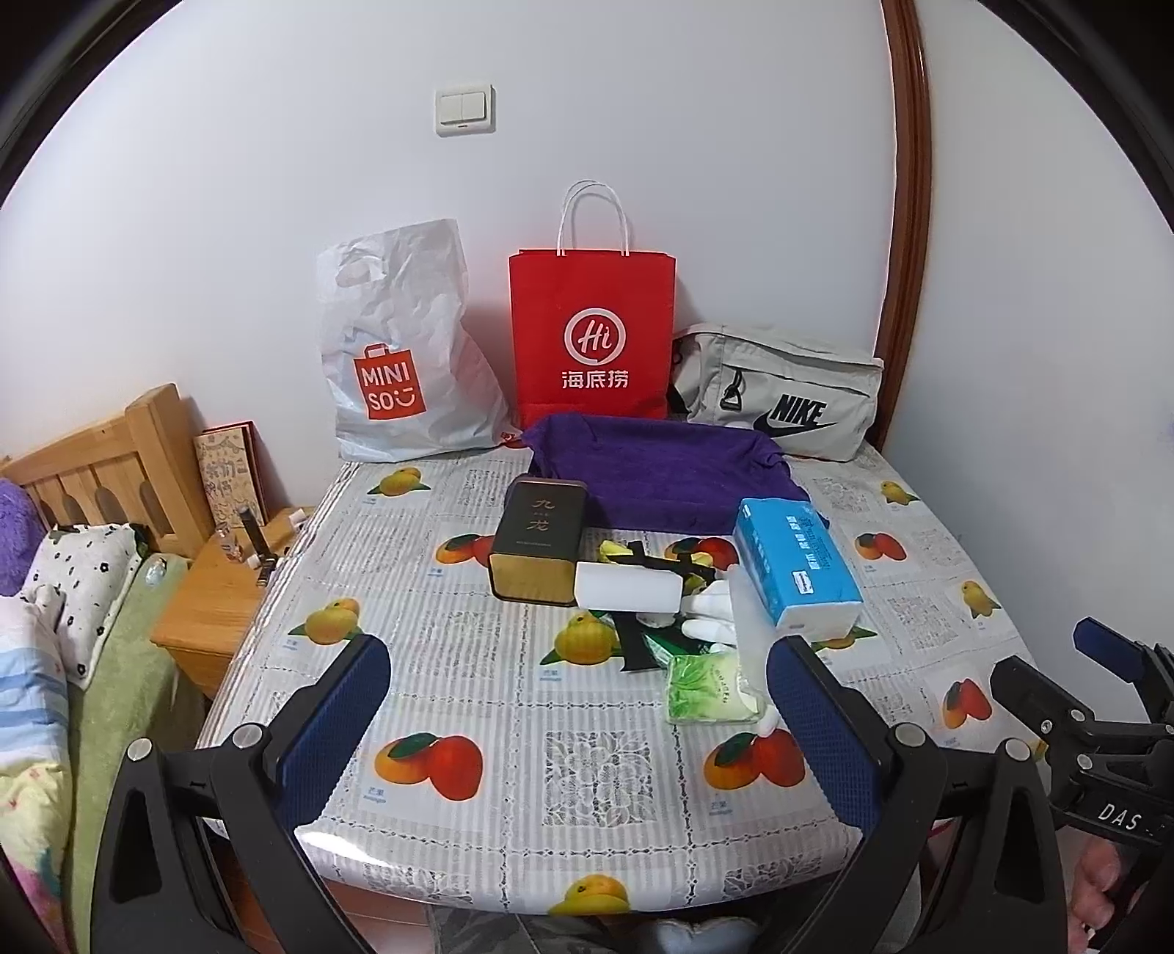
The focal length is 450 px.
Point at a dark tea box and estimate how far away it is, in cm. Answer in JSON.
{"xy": [540, 536], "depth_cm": 40.5}
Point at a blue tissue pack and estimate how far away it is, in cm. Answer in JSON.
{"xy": [797, 562], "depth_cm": 38.4}
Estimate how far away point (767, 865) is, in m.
0.220
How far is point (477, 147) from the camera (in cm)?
50.9
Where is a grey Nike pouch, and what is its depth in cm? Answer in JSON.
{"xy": [786, 397], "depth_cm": 61.1}
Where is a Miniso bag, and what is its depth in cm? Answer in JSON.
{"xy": [397, 368], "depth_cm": 50.8}
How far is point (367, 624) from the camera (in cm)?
39.1
